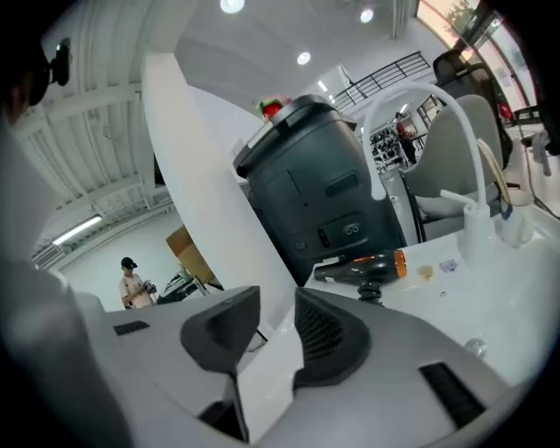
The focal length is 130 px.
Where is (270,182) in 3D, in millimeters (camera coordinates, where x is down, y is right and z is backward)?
(-180, -39, -574)

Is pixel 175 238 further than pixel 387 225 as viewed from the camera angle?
Yes

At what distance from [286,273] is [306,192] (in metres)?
0.396

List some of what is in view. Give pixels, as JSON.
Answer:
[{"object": "cap", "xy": [128, 262]}]

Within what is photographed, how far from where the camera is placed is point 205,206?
470 millimetres

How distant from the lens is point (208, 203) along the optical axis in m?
0.482

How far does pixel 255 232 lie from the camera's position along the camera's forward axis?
0.583 meters

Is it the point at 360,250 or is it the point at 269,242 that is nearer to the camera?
the point at 360,250

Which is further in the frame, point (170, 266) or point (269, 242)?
point (170, 266)

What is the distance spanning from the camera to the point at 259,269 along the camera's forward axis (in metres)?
0.552

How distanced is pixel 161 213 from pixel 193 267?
3067 millimetres

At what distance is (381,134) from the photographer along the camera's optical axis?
12.094ft

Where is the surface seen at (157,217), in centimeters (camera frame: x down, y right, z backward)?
(-15.5, -347.5, -300.4)

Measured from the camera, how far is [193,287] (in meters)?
1.240

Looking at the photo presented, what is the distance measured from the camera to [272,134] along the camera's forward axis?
439mm

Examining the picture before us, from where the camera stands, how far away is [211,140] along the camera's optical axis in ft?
1.765

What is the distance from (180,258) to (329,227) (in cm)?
159.8

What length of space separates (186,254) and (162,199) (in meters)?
2.599
